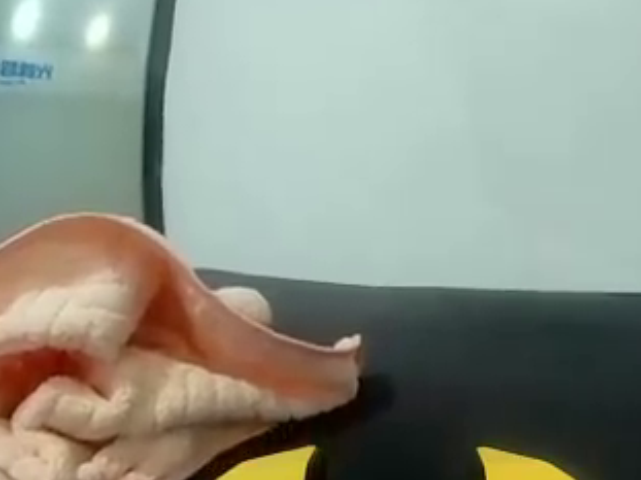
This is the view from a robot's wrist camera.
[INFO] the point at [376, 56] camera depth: 682 millimeters
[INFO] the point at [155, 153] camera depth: 1169 millimeters
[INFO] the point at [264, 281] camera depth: 809 millimeters
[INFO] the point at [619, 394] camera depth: 196 millimeters
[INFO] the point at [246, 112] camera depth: 913 millimeters
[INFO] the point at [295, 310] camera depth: 539 millimeters
